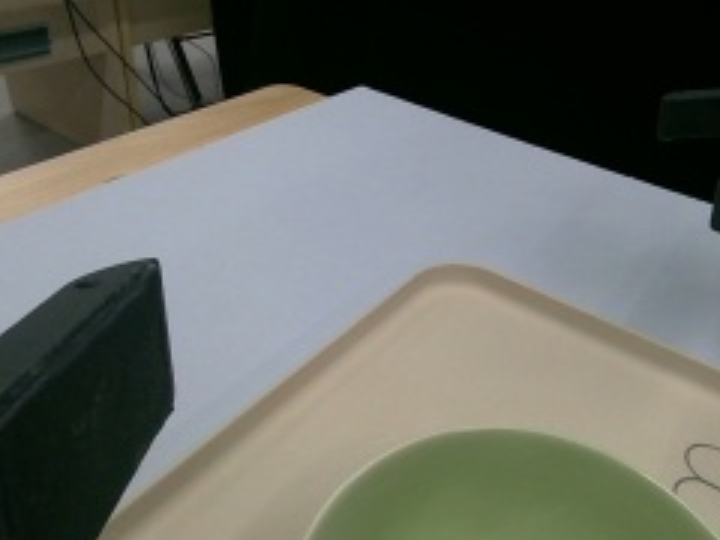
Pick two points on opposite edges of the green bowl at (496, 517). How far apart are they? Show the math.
Actual span ≈ 10.6 cm
Edges: (316, 517), (694, 517)
Span in pixels = 694 - 316 = 378 px
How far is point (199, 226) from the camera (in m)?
0.40
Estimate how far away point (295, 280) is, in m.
0.37
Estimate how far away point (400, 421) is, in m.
0.29
